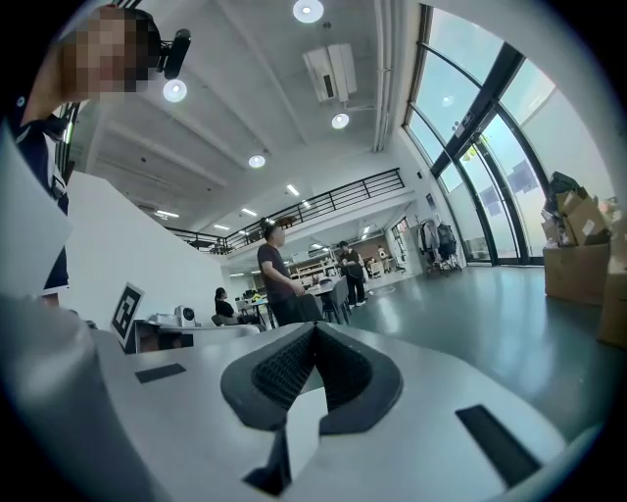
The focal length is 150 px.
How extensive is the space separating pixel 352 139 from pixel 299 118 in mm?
2130

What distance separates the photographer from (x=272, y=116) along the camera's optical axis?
12.086 feet

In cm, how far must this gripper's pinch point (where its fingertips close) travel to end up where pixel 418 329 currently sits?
212.5

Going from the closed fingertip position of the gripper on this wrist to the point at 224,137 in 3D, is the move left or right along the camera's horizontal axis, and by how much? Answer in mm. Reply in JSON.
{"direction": "left", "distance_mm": 3053}

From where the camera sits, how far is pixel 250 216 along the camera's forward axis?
7570 millimetres

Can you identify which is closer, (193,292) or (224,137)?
(193,292)

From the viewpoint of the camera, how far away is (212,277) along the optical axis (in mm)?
3534

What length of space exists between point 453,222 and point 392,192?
203.5cm

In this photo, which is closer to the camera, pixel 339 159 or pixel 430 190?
pixel 430 190

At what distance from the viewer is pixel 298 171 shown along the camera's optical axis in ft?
17.57

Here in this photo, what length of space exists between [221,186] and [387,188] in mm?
6922

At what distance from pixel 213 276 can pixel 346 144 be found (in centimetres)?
629.3

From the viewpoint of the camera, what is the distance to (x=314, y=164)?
5206 millimetres

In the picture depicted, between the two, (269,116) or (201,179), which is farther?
(201,179)

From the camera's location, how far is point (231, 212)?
20.555 feet

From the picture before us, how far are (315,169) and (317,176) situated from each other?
30.6cm

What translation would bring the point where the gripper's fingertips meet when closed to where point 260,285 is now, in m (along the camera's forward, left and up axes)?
(8.302, 3.289, -2.055)

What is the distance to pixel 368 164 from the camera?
4843 millimetres

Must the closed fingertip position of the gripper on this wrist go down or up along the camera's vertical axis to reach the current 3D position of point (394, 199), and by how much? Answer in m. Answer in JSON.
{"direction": "up", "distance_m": 1.669}

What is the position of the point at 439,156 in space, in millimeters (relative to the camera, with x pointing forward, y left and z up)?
(2533, -2909, 2211)

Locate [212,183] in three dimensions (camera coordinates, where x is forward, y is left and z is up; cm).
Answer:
(542.8, 453.3, 291.8)

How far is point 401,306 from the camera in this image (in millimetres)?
2413

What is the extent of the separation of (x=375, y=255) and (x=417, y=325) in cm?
618.8

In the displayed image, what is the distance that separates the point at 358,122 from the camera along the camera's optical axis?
4226 millimetres

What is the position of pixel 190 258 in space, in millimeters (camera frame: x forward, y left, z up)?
(2997, 3047, -195)

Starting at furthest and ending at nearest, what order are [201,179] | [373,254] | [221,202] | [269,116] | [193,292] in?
[373,254], [221,202], [201,179], [269,116], [193,292]

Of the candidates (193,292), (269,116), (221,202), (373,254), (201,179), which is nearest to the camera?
(193,292)
